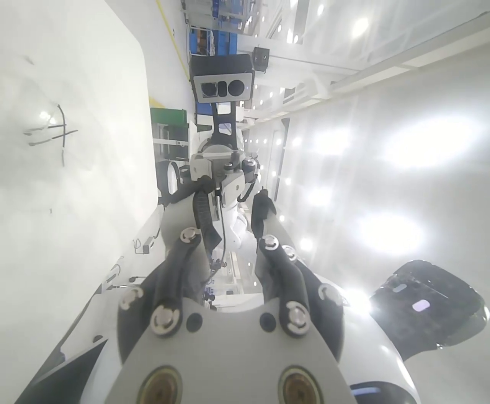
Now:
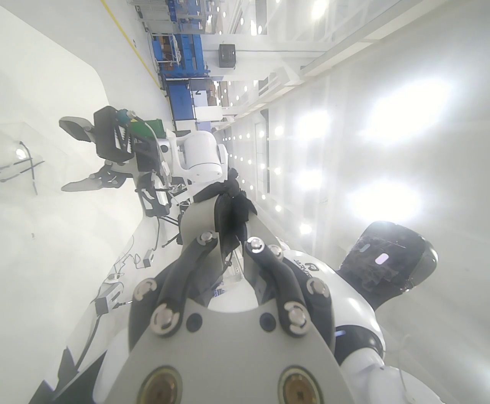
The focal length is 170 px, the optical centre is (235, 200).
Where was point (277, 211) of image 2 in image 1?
[280, 221]
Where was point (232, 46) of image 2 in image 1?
[267, 50]
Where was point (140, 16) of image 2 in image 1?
[183, 7]
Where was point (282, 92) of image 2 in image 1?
[307, 104]
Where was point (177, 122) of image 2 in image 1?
[198, 116]
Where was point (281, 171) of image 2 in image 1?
[292, 182]
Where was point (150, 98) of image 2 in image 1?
[176, 88]
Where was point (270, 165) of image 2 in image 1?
[282, 174]
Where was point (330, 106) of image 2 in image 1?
[354, 126]
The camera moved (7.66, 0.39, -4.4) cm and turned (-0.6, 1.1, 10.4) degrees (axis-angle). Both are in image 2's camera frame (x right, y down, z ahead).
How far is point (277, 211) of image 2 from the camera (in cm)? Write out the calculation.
Match in image 1: (280, 221)
Lens distortion: small
Without the rotation = (280, 221) rotated by (0.6, -1.1, -10.4) degrees = (279, 211)
Shift in x = 279 - 277 = 2 px, too small to triangulate
Depth by eye ≈ 611.7 cm
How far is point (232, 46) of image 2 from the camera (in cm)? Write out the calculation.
Match in image 1: (267, 50)
Lens distortion: small
Without the rotation = (267, 50) rotated by (0.6, -1.1, -10.4) degrees = (236, 44)
Shift in x = 236 - 232 = 4 px, too small to triangulate
Depth by eye ≈ 429.6 cm
